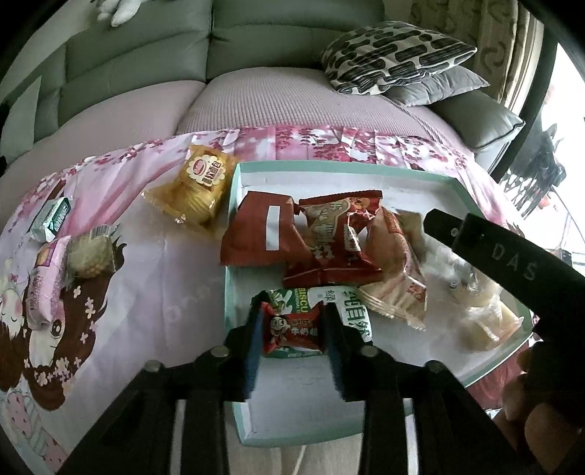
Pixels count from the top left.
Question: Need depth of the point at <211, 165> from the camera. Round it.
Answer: 19 cm

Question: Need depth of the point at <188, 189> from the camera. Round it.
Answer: 17 cm

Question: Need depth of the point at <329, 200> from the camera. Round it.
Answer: 18 cm

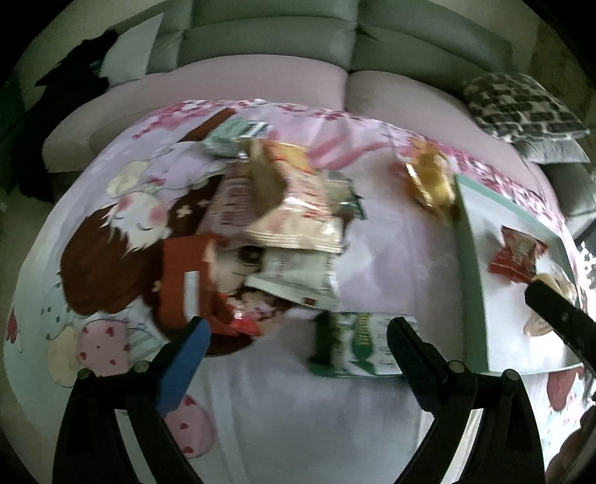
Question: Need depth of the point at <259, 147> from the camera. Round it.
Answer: 16 cm

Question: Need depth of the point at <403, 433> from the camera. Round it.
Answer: 11 cm

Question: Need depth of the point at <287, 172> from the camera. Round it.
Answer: 14 cm

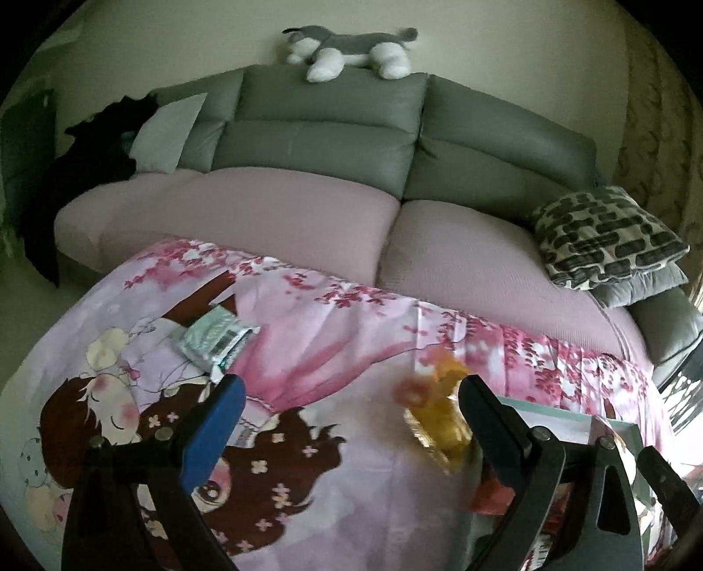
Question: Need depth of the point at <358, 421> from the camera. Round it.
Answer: 22 cm

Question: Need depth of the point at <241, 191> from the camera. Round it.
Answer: 63 cm

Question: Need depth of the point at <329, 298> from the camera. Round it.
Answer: 34 cm

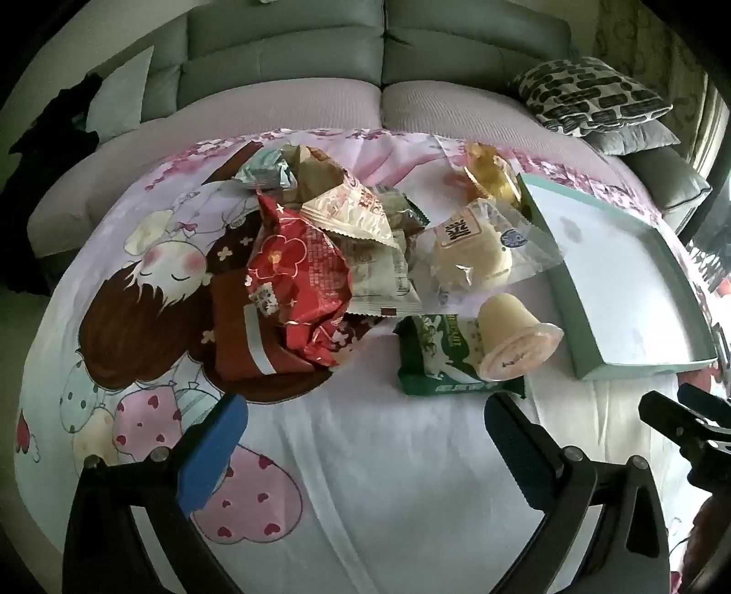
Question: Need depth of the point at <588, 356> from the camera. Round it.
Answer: 14 cm

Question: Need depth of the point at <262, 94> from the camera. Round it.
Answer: 54 cm

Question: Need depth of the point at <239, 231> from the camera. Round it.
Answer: 22 cm

